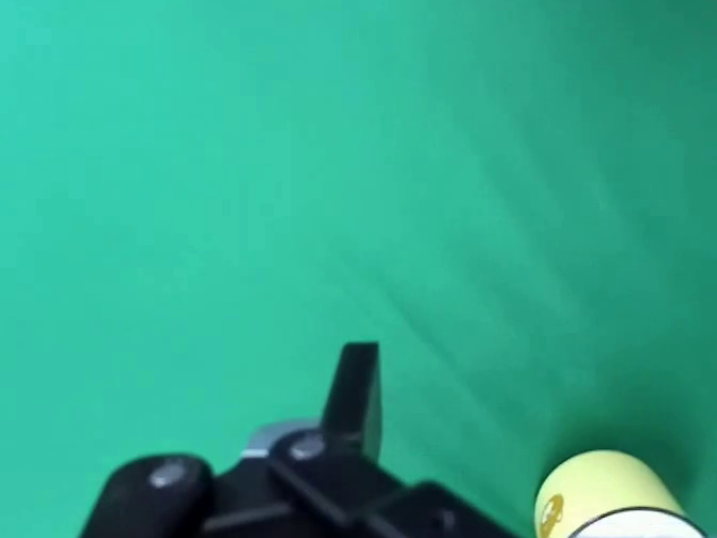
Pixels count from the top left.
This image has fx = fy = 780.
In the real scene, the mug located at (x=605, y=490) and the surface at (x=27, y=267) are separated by 0.358 meters, point to point.
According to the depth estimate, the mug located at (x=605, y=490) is 0.424 meters from the camera.
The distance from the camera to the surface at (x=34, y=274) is 0.486 meters.
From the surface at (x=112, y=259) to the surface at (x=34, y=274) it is 0.047 meters.
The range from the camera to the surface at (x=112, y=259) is 0.481 meters.
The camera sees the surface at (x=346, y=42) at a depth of 0.445 meters.
